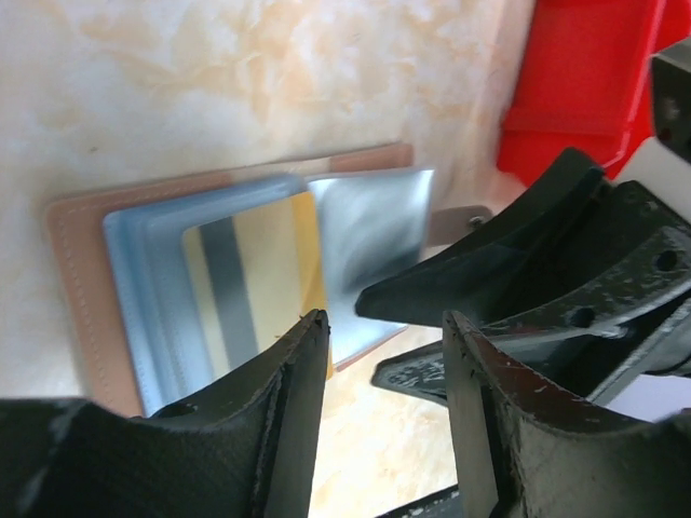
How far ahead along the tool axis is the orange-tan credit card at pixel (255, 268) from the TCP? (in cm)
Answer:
Around 2.1 centimeters
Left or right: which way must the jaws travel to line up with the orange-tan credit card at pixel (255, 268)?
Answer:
Left
